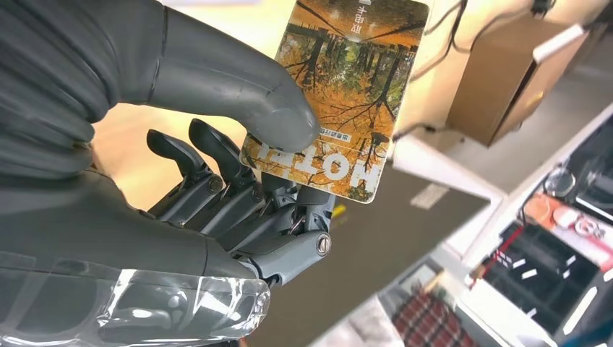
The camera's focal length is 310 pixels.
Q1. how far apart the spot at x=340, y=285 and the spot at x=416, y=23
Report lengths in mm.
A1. roughly 272 mm

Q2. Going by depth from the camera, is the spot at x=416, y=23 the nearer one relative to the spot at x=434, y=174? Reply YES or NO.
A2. YES

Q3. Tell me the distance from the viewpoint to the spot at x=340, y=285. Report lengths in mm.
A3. roughly 331 mm

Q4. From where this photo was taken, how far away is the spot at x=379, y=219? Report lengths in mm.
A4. roughly 422 mm

